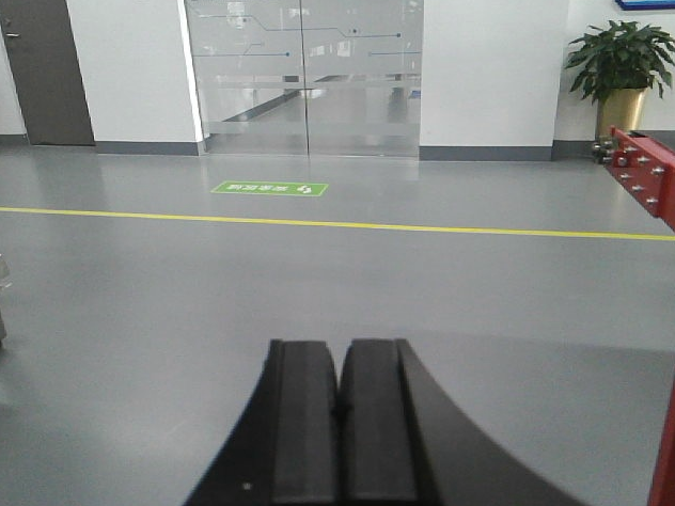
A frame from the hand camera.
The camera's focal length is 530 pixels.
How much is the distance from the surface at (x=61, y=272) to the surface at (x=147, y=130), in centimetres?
222.2 cm

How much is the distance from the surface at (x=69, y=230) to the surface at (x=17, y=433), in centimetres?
160.6 cm

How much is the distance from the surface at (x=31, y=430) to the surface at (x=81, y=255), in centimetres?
120.7 cm

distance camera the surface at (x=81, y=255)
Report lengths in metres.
2.487 m

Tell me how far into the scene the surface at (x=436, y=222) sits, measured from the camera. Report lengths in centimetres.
271.7 cm

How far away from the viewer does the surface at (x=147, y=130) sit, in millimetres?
4246 mm

